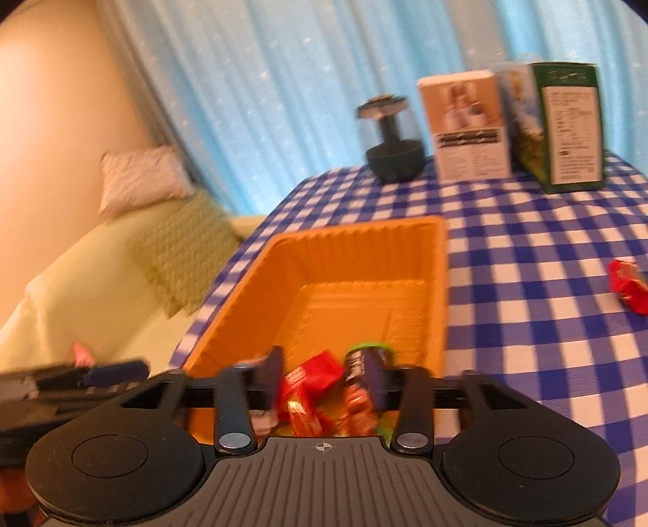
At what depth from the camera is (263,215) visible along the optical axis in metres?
1.188

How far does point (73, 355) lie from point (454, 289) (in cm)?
131.2

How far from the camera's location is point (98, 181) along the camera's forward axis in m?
1.128

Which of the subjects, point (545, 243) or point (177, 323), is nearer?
point (545, 243)

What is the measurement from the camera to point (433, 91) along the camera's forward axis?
39.9cm

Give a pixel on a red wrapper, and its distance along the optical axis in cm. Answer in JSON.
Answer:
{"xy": [309, 379], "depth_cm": 23.9}

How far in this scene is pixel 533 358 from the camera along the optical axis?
203mm

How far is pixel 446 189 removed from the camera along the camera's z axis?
47.0 cm

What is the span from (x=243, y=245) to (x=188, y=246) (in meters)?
0.670

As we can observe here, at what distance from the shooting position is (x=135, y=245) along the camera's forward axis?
1054mm

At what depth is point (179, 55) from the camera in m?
0.882

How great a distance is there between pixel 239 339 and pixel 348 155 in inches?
31.76

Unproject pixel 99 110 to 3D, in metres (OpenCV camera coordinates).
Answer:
(-1.152, -0.875, 1.050)

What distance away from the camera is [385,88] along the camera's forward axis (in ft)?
2.261

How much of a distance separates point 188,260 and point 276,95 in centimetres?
69.5

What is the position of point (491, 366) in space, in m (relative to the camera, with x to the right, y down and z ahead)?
(0.140, 0.071, 0.218)

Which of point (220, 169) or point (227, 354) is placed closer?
point (227, 354)

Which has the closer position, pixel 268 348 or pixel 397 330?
pixel 397 330
